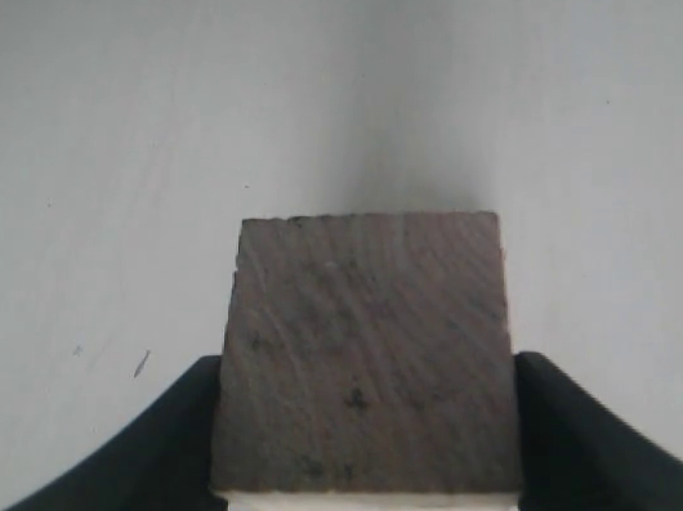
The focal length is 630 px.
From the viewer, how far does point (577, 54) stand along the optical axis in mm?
422

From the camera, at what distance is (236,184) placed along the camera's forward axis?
14.41 inches

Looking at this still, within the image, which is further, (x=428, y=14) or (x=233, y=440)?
(x=428, y=14)

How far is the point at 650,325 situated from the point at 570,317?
4.3cm

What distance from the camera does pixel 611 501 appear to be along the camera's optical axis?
7.6cm

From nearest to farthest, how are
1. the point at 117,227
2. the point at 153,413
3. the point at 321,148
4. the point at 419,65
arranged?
the point at 153,413 → the point at 117,227 → the point at 321,148 → the point at 419,65

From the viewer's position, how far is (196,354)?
32.3 centimetres

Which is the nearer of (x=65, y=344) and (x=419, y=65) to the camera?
(x=65, y=344)

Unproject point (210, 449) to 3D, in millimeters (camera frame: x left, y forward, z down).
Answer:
(21, 104, 31)

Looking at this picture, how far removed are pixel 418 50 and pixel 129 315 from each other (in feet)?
0.81

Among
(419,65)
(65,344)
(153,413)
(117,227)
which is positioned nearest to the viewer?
(153,413)

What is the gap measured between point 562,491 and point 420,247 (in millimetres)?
44

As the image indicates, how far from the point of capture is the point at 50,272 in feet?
1.11

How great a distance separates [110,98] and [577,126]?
0.29 m

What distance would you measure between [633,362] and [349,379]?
0.28 meters

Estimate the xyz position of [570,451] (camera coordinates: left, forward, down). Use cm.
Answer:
(-3.1, 8.8, 2.7)

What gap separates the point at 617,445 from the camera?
0.274ft

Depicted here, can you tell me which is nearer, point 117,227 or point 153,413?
point 153,413

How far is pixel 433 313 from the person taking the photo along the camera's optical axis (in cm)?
10.6

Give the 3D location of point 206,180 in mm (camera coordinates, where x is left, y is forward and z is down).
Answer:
(77, 367, -43)

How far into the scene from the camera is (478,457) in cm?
9.5

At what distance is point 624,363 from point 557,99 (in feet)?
0.57

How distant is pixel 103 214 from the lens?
13.99 inches
